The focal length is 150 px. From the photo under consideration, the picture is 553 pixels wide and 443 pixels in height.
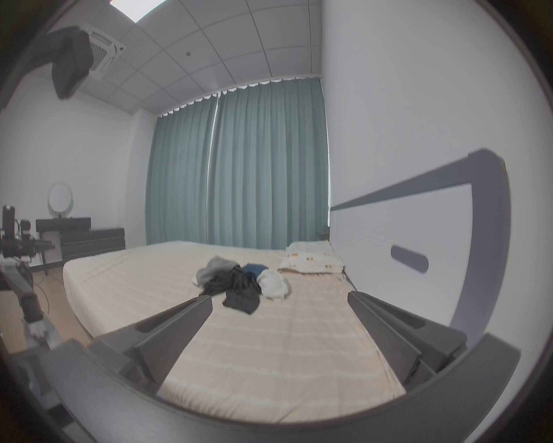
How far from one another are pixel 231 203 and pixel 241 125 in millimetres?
1192

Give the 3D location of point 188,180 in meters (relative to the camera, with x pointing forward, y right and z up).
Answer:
(2.161, -1.413, 0.658)

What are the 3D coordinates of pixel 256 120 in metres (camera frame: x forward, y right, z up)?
(1.916, -0.289, 1.477)

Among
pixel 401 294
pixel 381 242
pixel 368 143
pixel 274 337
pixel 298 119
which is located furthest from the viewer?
pixel 298 119

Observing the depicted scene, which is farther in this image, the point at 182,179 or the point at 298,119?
the point at 182,179

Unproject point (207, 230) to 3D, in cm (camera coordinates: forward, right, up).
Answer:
(211.9, -102.8, -12.4)

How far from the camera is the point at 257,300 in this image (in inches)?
23.13

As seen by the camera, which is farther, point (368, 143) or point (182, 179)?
point (182, 179)

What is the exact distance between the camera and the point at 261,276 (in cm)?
66.2

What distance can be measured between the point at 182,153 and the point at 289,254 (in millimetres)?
2496

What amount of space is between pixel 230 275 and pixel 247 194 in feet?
4.71

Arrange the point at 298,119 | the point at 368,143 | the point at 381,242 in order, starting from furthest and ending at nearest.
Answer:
the point at 298,119
the point at 368,143
the point at 381,242

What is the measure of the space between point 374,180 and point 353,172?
0.29m

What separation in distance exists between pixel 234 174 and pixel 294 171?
0.84 m

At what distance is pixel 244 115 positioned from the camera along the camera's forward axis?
1945 millimetres

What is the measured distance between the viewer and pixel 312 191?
1844 millimetres

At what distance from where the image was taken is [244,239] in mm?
2016

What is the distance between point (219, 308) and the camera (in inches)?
20.71

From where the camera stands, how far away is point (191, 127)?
2.14m

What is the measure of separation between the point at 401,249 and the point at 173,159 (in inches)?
122.61

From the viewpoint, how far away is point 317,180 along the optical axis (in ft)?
5.98

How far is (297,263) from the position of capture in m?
0.94

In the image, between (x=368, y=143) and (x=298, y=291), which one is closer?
(x=368, y=143)
